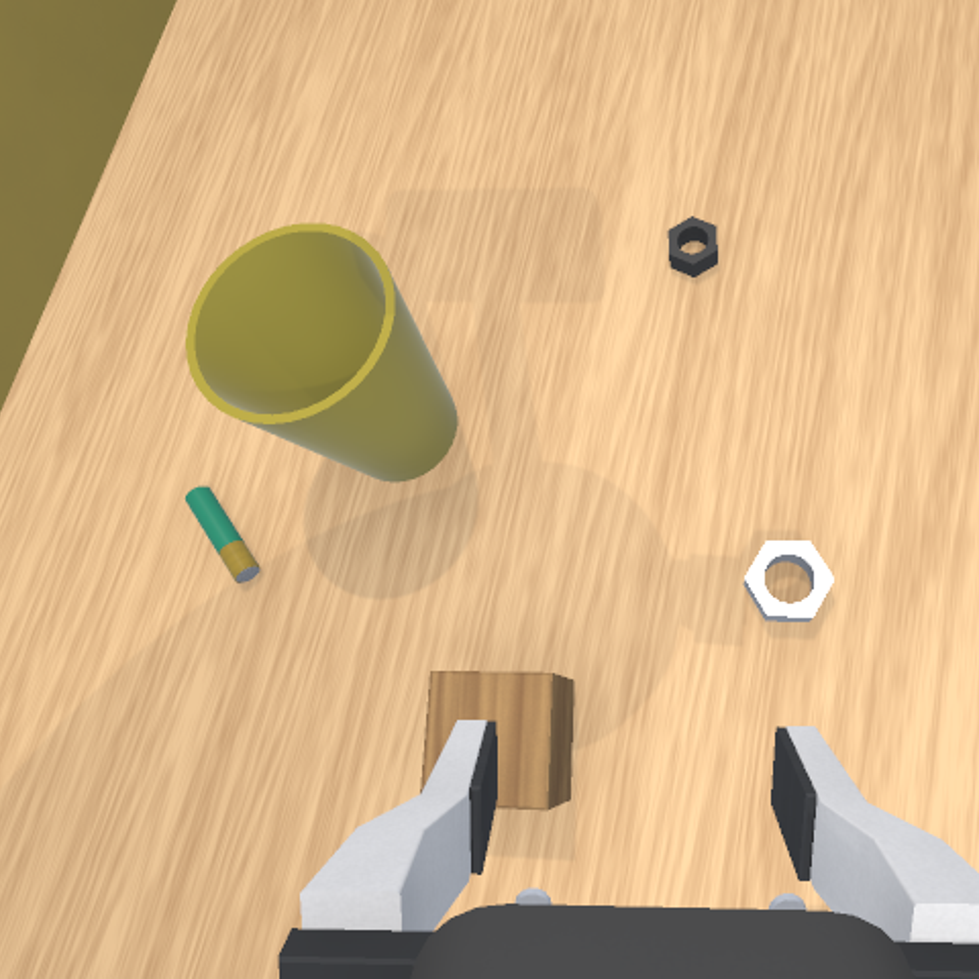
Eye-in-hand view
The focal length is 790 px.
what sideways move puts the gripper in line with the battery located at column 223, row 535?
Left by 15.5 cm.
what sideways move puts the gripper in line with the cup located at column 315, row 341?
Left by 11.2 cm.
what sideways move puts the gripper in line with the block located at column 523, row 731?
Left by 3.0 cm.
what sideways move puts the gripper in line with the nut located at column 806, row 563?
Right by 6.4 cm.
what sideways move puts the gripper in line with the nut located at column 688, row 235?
Right by 2.9 cm.
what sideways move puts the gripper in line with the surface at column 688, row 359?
Right by 2.8 cm.
